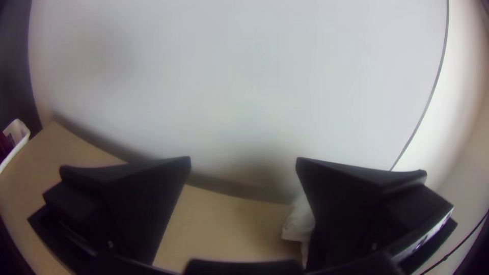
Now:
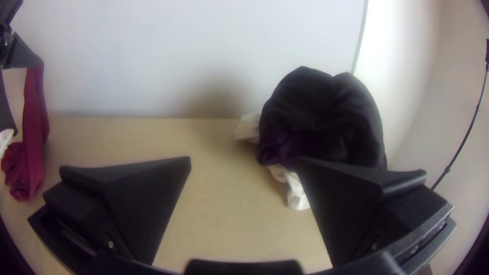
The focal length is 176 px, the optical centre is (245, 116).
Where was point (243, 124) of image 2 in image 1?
[294, 227]
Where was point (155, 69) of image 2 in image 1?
[202, 127]
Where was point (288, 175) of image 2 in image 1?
out of view
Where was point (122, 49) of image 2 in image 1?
[165, 93]
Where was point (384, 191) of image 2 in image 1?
on the gripper
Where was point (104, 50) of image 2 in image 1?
[141, 86]
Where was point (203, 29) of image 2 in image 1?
[270, 99]
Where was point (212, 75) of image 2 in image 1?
[267, 149]
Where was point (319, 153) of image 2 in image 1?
out of view
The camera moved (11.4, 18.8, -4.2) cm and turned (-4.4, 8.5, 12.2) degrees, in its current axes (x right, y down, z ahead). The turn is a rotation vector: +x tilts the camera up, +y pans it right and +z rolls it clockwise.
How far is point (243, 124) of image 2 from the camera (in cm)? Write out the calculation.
In image 1: (294, 227)
Lens distortion: too large to triangulate
Depth: about 41.2 cm
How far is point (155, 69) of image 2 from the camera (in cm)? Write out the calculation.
In image 1: (202, 127)
Lens distortion: too large to triangulate
Depth: about 52.2 cm
